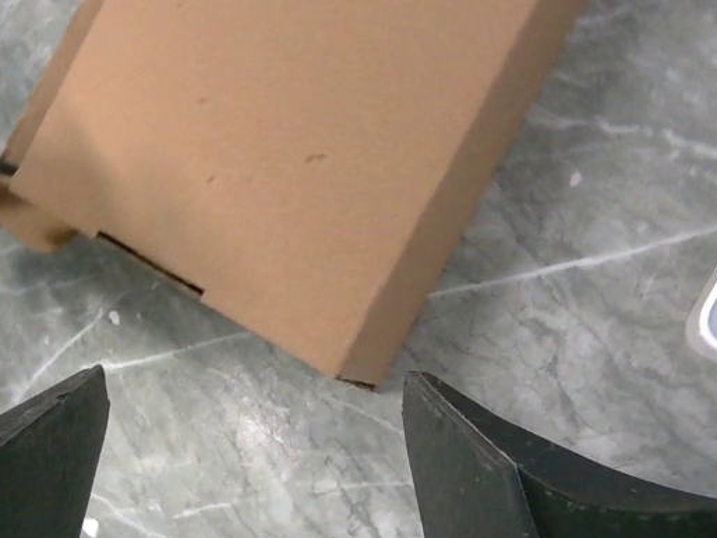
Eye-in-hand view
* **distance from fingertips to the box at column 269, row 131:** 11.5 cm
